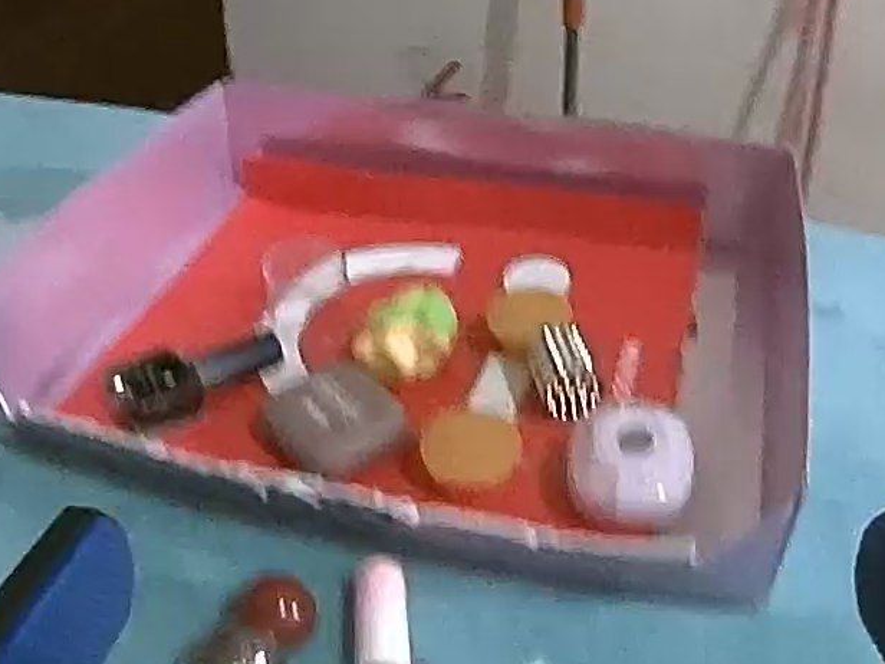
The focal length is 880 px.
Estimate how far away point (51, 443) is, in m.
0.323
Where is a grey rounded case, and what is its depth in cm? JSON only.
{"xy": [332, 421], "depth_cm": 32.8}
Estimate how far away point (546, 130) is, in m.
0.440
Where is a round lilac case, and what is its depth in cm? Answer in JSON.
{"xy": [628, 469], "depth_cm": 30.1}
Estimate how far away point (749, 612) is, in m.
0.276
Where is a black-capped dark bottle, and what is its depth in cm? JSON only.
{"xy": [181, 378], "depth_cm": 34.2}
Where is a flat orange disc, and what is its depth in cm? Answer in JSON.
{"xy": [473, 444], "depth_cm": 32.3}
